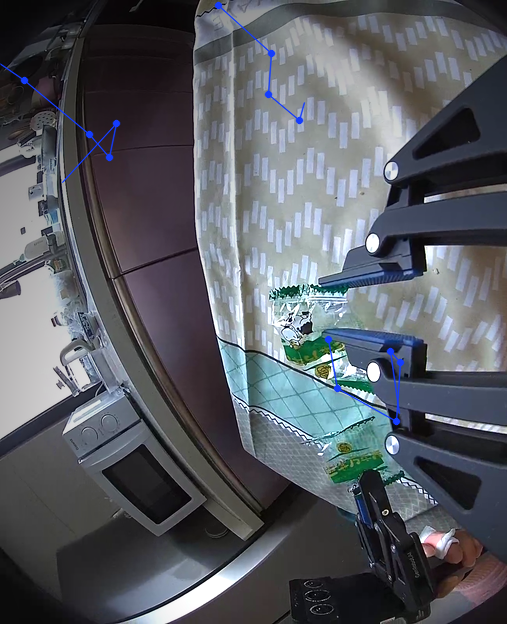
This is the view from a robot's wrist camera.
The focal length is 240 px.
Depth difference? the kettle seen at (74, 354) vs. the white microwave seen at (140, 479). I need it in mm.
164
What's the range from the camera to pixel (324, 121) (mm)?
104
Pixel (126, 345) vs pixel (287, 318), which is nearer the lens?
pixel (287, 318)
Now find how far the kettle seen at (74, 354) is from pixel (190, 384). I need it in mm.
583
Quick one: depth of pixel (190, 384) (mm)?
482
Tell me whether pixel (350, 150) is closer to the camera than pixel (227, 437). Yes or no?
yes
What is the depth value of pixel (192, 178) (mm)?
568
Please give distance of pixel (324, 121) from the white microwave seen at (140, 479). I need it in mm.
828
